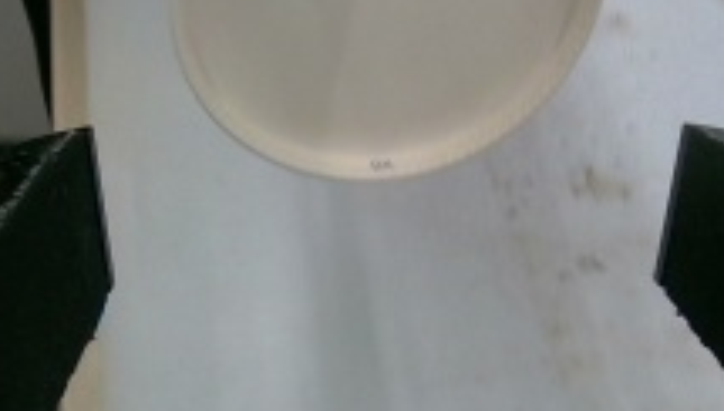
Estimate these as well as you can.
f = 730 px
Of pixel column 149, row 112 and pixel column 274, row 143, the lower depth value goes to pixel column 274, row 143.
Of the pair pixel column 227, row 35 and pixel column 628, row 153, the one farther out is pixel column 628, row 153.
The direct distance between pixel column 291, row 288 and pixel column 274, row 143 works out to 12.4cm.
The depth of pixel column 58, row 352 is 8.7cm.
